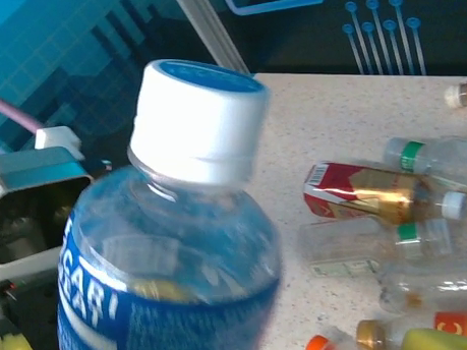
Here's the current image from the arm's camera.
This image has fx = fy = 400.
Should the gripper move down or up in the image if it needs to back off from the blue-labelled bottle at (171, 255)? Down
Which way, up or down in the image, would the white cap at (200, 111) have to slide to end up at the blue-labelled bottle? Down
